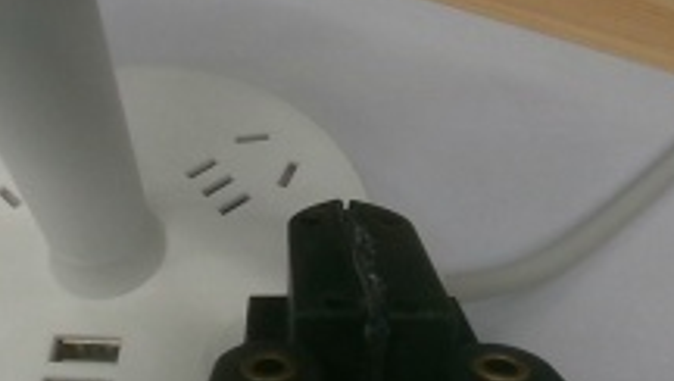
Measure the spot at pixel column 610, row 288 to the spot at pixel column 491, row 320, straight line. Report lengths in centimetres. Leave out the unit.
3.2
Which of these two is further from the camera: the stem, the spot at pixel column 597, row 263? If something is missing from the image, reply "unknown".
spot at pixel column 597, row 263
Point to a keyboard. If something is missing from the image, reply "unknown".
unknown
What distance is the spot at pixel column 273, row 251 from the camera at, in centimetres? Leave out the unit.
13.9
